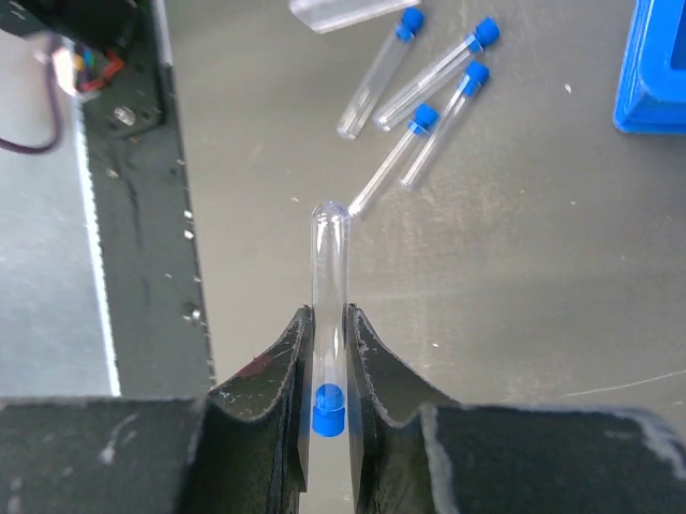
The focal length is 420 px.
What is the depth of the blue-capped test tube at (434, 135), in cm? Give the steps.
True size ≈ 8.3 cm
Edge pixels: (401, 185), (482, 65)
Size in pixels = √((482 − 401)² + (185 − 65)²) = 145 px
Distance = focal length × true size ÷ size in pixels = 420 × 8.3 ÷ 145 = 24.0 cm
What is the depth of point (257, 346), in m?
0.334
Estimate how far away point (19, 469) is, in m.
0.031
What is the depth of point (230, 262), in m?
0.339
